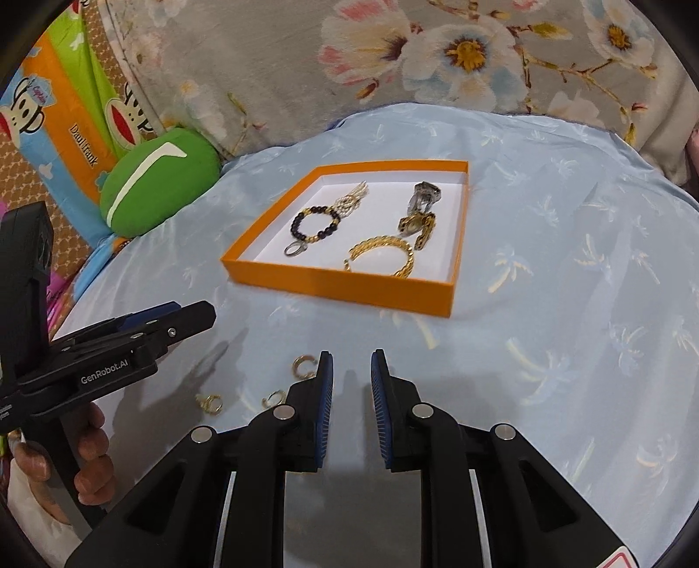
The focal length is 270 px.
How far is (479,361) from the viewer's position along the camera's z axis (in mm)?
144

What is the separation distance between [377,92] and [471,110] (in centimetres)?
17.2

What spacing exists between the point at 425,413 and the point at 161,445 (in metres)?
0.192

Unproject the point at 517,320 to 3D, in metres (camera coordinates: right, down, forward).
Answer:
(0.110, 0.017, 0.154)

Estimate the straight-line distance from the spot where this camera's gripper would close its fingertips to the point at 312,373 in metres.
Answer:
0.045

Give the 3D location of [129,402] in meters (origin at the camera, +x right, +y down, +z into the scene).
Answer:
(-0.204, 0.100, 0.172)

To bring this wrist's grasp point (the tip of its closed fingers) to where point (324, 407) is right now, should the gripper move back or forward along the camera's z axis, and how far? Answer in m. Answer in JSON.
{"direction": "back", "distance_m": 0.044}

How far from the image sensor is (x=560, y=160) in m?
0.246

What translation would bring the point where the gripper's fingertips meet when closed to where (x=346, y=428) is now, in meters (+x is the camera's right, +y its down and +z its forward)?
(-0.004, 0.037, 0.006)

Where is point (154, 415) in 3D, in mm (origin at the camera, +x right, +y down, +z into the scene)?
(-160, 99, 160)

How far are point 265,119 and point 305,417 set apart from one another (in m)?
0.606

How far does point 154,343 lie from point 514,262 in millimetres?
253

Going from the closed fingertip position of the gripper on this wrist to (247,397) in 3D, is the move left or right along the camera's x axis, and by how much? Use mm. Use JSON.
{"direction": "left", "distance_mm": 70}

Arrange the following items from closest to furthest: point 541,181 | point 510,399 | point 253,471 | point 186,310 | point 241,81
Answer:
point 253,471 < point 510,399 < point 186,310 < point 541,181 < point 241,81

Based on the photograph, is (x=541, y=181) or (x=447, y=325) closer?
(x=447, y=325)

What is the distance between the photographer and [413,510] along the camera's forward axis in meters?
0.096

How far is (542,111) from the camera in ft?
1.010

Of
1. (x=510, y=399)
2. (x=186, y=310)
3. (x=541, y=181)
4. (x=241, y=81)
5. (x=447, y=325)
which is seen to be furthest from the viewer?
(x=241, y=81)

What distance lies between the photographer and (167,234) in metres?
0.429

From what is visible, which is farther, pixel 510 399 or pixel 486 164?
pixel 486 164

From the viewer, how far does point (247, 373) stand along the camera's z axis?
17.6 cm

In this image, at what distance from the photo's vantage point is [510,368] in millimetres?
134

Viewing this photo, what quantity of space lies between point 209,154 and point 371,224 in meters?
0.545

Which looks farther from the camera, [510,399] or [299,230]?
[299,230]

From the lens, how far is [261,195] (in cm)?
39.2

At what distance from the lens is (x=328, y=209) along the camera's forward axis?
30.0 centimetres

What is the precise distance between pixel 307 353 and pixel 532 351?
0.479 feet
